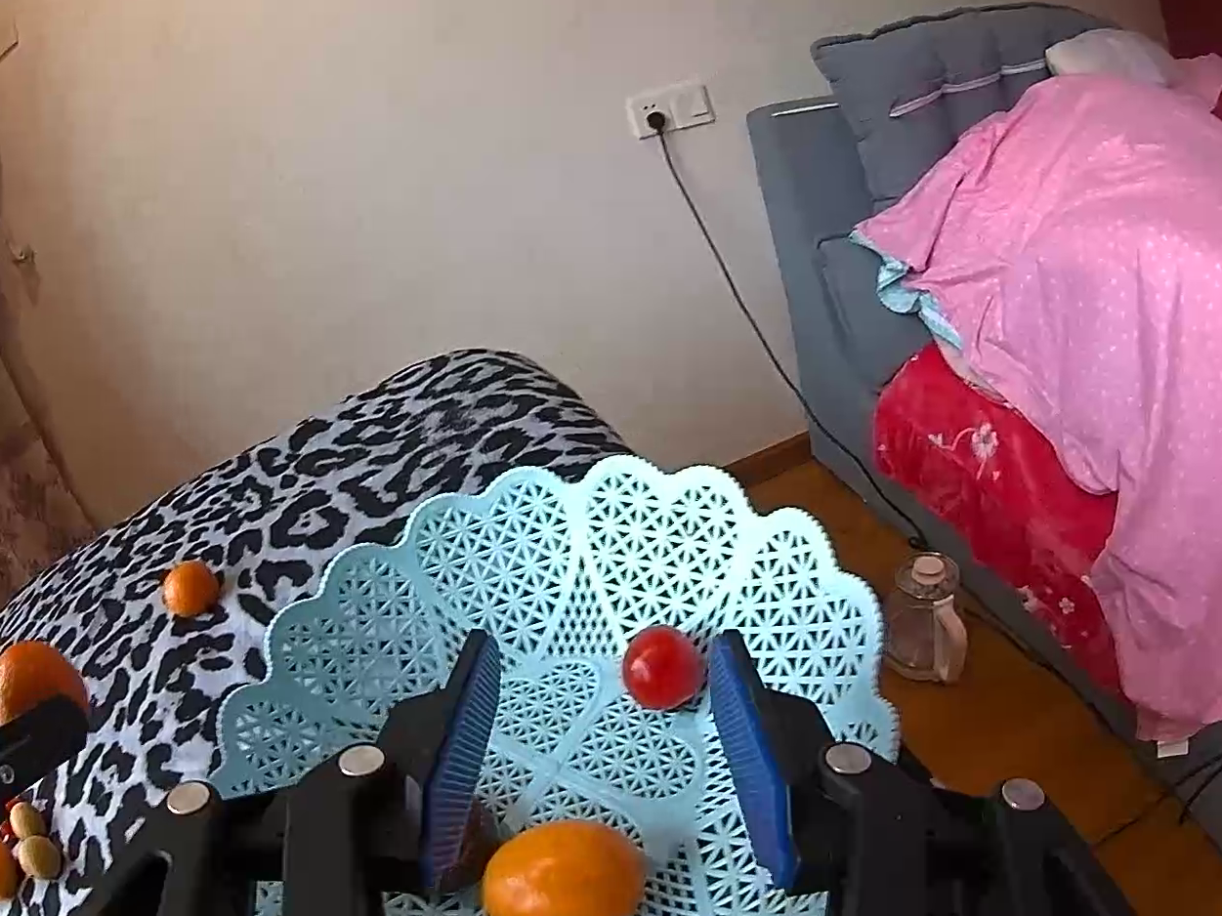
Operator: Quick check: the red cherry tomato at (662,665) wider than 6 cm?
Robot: no
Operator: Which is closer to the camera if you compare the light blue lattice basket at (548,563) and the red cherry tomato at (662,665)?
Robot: red cherry tomato
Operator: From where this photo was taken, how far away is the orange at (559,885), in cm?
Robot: 12.9
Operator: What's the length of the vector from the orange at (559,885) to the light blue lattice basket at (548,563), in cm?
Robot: 14.2
